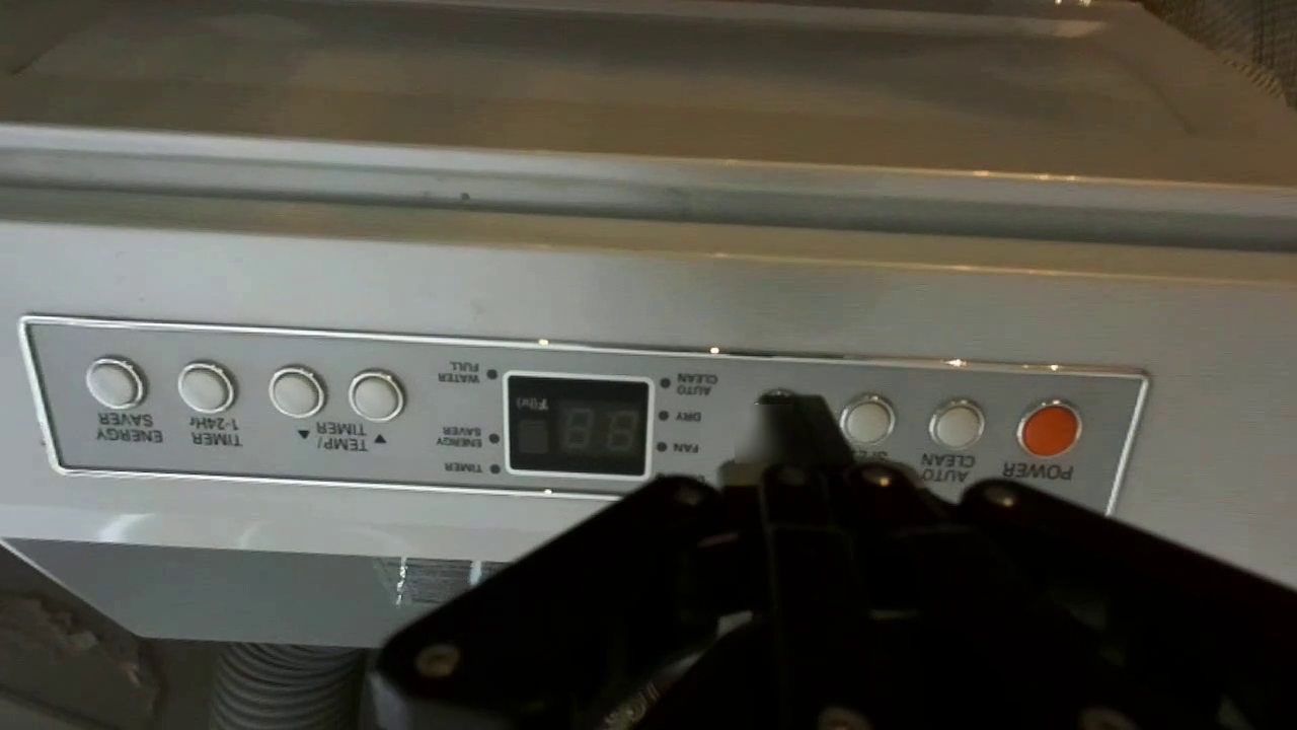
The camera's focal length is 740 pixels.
The vector from the dark display @ (577, 425) to the speed button @ (869, 419) has a length of eight centimetres.
The z-distance from the camera to the speed button @ (869, 419) is twenty-one centimetres.
From the lens, the orange power button @ (1050, 430) is about twenty-one centimetres away.
